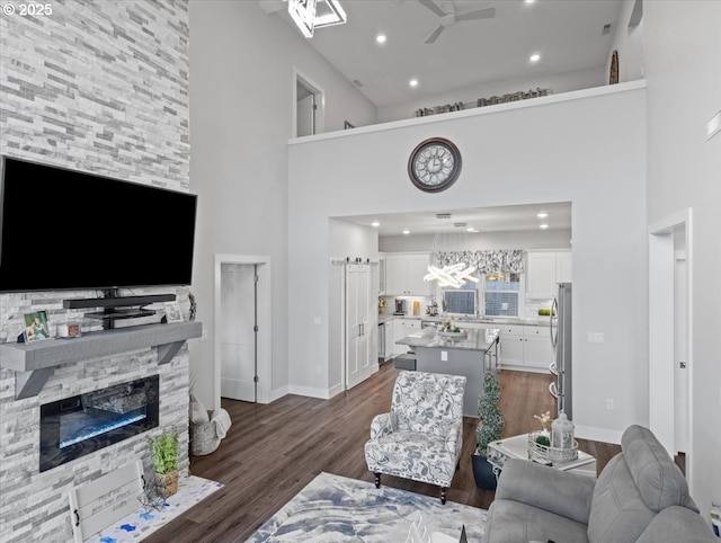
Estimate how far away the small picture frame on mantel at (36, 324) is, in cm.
266.6
